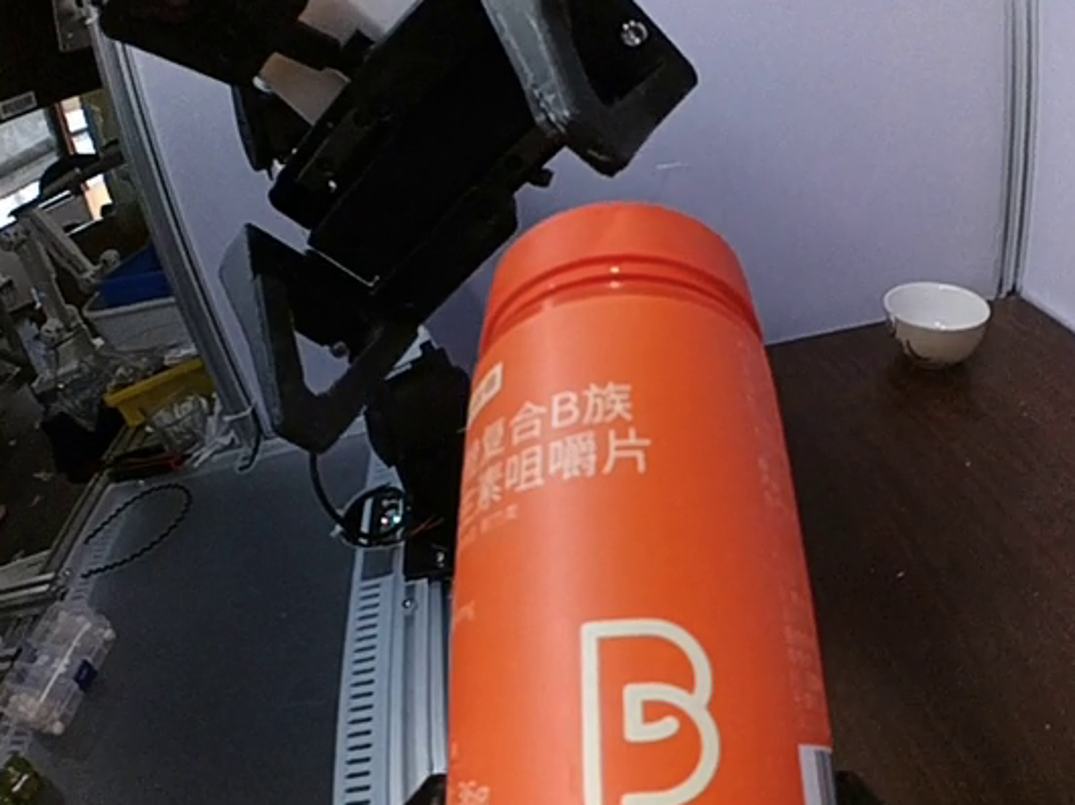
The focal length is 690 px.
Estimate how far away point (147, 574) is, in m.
0.57
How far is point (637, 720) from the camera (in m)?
0.07
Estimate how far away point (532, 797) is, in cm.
6.3
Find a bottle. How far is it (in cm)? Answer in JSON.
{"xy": [643, 779], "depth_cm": 6.3}
